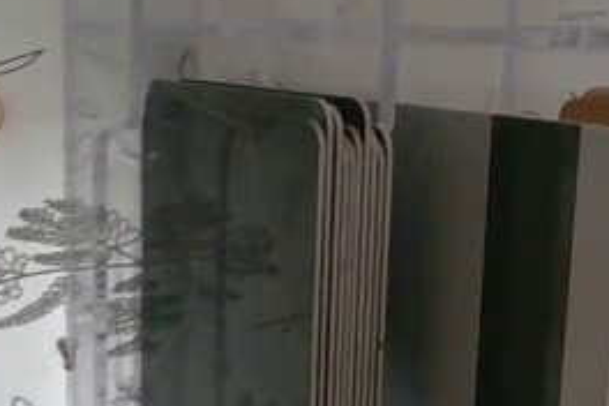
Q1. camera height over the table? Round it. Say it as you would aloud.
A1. Fifteen centimetres

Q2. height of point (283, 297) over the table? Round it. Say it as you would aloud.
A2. Five centimetres

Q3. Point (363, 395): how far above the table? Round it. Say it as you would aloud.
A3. Six centimetres

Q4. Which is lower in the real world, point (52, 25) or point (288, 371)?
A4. Point (52, 25)

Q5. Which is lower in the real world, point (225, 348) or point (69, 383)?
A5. Point (69, 383)

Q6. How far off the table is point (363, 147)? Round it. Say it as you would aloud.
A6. Six centimetres

